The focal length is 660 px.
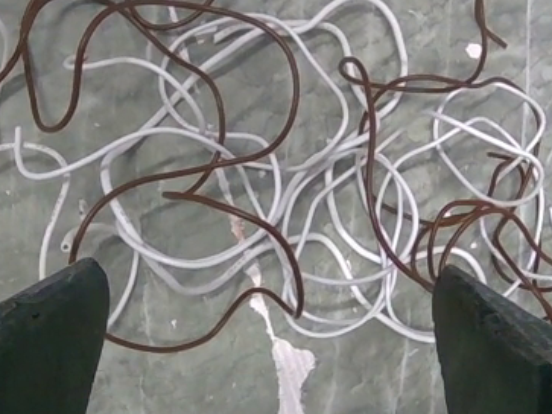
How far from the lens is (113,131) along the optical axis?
0.221m

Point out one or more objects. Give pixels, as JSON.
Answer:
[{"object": "cables", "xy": [262, 178]}]

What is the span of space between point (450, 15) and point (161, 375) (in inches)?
6.99

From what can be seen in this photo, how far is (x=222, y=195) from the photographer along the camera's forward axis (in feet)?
0.765

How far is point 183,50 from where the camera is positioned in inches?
8.98

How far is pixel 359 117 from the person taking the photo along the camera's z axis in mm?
249

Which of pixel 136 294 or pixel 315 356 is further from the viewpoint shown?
pixel 315 356

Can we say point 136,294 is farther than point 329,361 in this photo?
No

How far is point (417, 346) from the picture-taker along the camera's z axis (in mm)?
258

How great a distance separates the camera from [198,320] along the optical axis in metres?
0.231

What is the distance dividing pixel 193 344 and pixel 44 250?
0.059 m

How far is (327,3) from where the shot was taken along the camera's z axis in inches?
9.66

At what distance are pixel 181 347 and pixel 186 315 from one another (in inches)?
0.44

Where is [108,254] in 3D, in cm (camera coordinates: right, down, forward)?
(-5.6, 1.6, 22.1)

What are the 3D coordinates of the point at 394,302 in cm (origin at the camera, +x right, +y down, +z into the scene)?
(4.6, 3.7, 25.4)

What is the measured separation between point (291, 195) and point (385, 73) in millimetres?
61

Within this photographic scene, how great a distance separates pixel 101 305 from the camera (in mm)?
144
